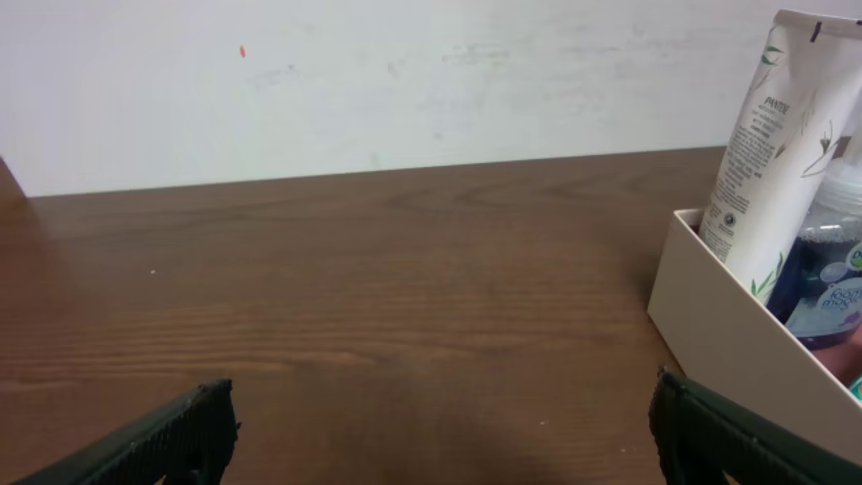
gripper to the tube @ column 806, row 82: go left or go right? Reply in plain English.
Right, that's it.
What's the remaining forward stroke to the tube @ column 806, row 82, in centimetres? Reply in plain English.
Roughly 15.1 centimeters ahead of the tips.
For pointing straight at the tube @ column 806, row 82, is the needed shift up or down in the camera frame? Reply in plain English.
Up, in its own frame.
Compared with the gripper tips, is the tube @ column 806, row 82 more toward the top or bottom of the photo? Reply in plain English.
The tube @ column 806, row 82 is closer to the top edge than the gripper tips.
